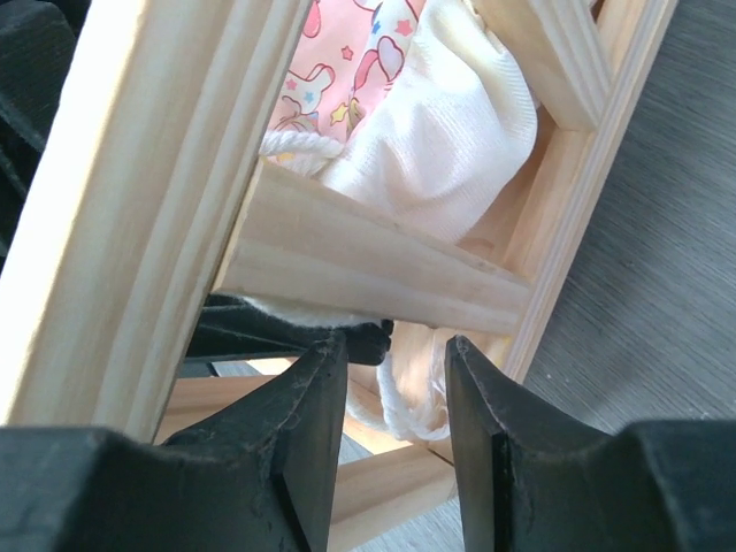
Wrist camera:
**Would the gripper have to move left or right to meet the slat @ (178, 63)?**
With the gripper as reference, the slat @ (178, 63) sits to the left.

